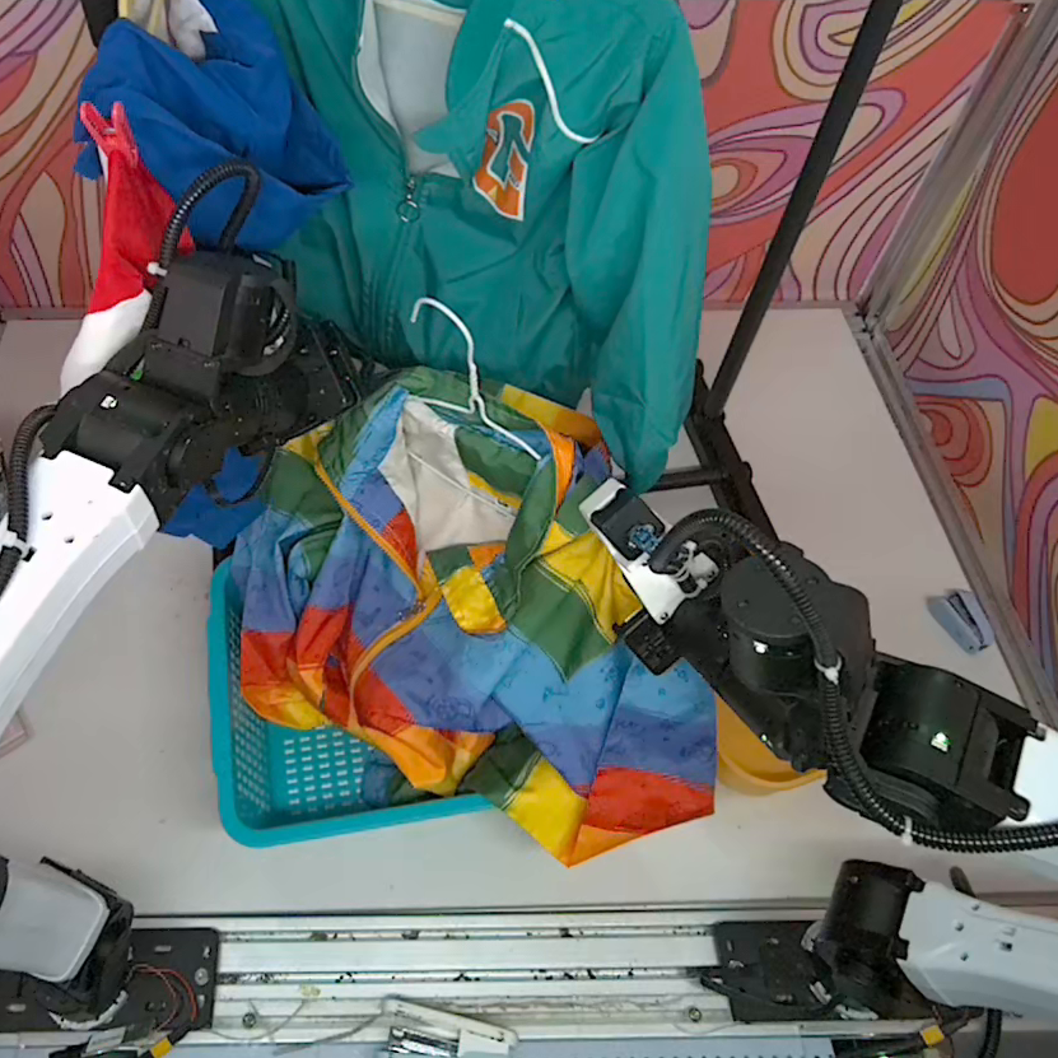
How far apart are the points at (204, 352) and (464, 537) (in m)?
0.331
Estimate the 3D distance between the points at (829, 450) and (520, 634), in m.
0.577
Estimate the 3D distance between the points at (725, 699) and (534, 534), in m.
0.167
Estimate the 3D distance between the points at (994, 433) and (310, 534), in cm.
77.5
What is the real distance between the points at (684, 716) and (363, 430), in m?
0.324
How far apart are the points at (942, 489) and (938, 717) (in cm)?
72.3
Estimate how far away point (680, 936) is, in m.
0.784
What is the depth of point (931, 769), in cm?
47.8
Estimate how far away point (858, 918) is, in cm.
66.5
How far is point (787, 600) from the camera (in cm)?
43.6
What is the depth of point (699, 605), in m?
0.590
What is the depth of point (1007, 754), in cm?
48.0
